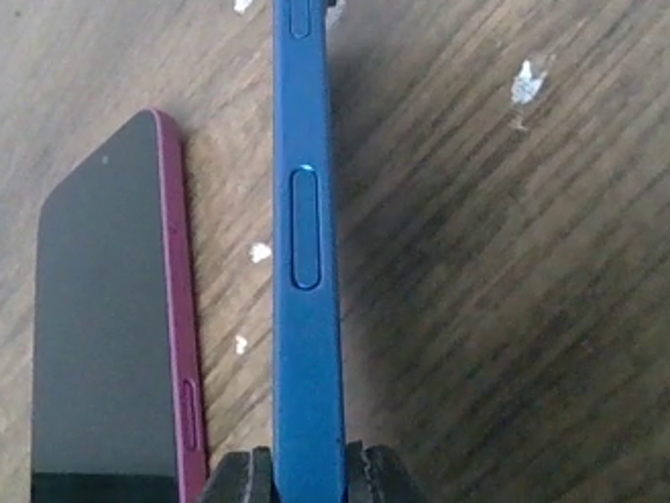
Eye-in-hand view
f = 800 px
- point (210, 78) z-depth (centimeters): 23.5
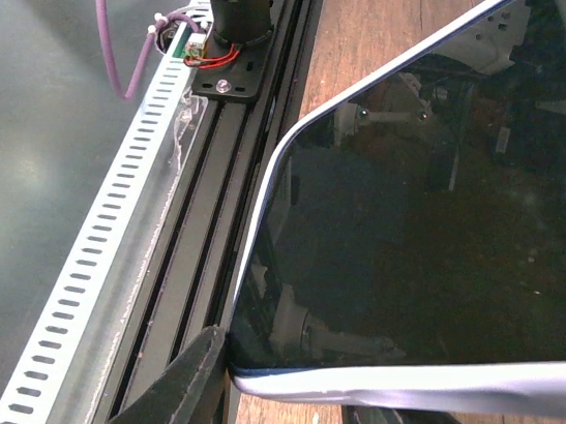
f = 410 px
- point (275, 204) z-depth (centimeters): 10.9
